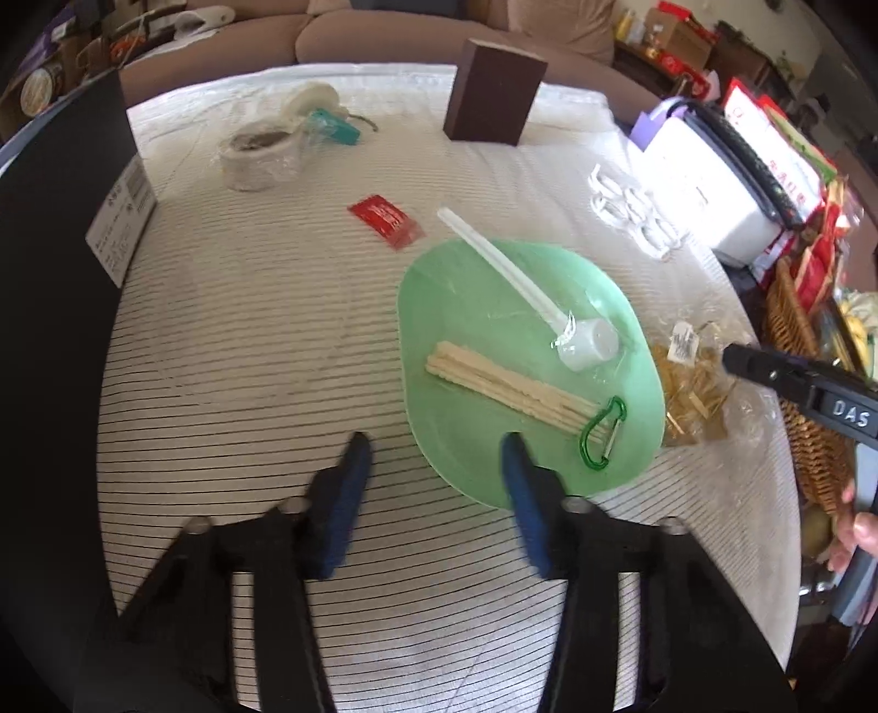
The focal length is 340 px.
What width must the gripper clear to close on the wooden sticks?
roughly 16mm

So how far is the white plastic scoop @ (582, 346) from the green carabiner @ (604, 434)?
roughly 45mm

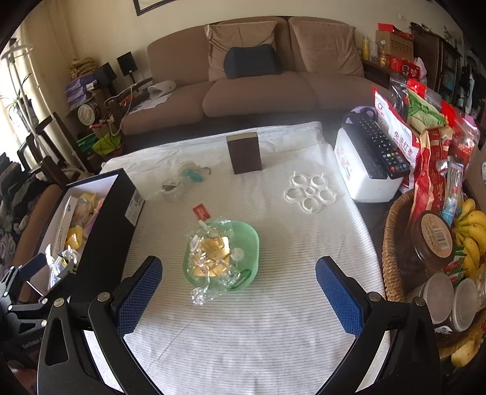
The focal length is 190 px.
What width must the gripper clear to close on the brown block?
roughly 71mm

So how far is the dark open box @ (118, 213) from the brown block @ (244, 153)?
roughly 316mm

